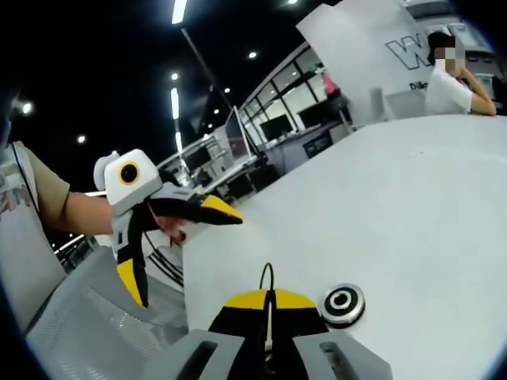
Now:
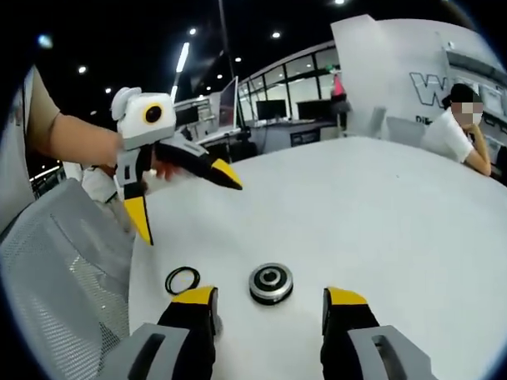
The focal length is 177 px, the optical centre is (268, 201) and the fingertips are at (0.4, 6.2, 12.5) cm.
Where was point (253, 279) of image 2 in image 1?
[324, 306]
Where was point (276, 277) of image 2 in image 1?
[347, 298]
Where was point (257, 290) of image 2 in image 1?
[330, 316]
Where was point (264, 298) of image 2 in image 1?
[339, 323]
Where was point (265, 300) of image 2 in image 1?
[340, 324]
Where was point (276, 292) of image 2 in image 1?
[350, 314]
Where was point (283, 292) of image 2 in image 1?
[357, 312]
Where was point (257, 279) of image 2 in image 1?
[328, 305]
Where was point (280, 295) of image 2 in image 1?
[354, 315]
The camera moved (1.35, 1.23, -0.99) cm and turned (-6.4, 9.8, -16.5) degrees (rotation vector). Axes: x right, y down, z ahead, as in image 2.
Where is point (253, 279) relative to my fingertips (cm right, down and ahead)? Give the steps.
Same point in image 1: (324, 306)
Lens distortion: too large to triangulate
Estimated depth ≈ 15.8 cm
Right of the camera ≈ -1.4 cm
Down from the camera ≈ 7.5 cm
From the fingertips = (right, down, depth) - fingertips = (-1.4, 7.5, 15.8) - (0.4, 6.2, 12.5) = (-1.8, 1.3, 3.3) cm
Would the fingertips close on that exact spot? no
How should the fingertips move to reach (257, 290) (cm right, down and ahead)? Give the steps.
Same point in image 1: (330, 316)
Lens distortion: too large to triangulate
Estimated depth ≈ 14.8 cm
Right of the camera ≈ -1.0 cm
Down from the camera ≈ 8.2 cm
From the fingertips = (right, down, depth) - fingertips = (-1.0, 8.2, 14.8) - (0.4, 6.2, 12.5) = (-1.4, 2.0, 2.3) cm
Would the fingertips close on that exact spot? no
